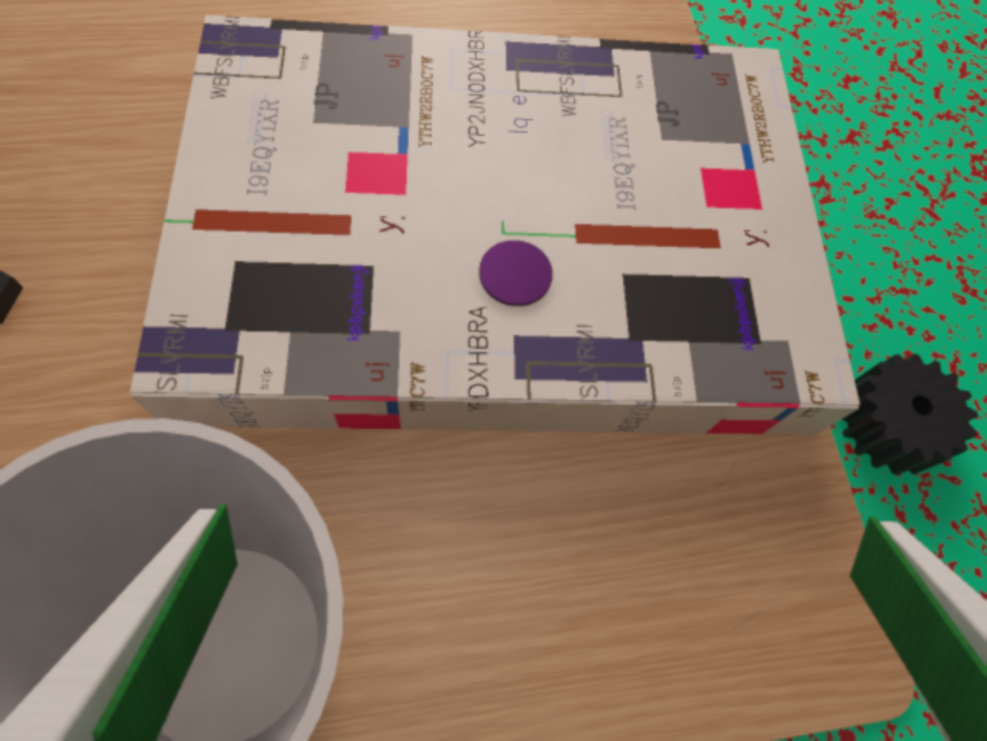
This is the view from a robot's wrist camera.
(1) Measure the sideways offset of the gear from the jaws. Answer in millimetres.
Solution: 135 millimetres to the right
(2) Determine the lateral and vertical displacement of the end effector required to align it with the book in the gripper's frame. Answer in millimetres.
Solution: 22 millimetres to the left; 32 millimetres up
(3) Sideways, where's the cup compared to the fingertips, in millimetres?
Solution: 105 millimetres to the left
